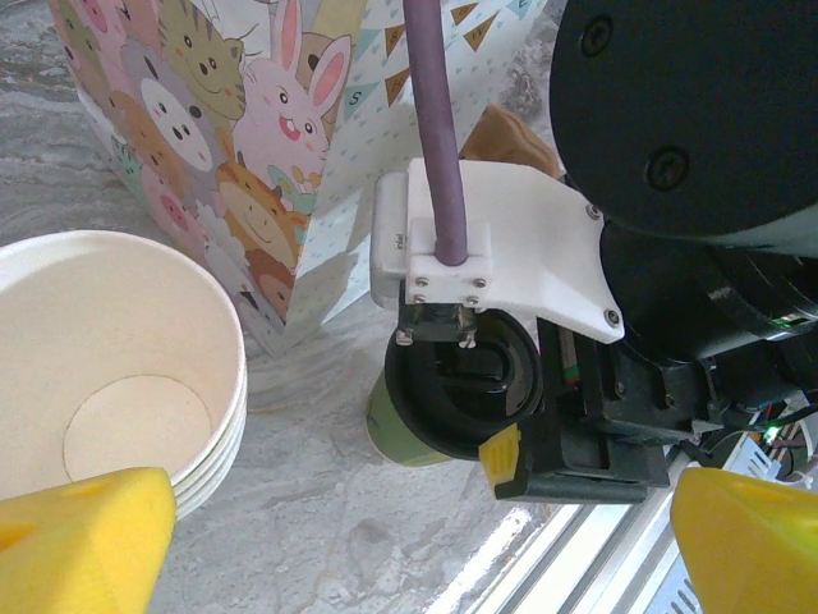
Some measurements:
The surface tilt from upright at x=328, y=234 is 1°.
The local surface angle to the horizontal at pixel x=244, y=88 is 90°.
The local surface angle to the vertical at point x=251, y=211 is 1°.
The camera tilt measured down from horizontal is 57°.
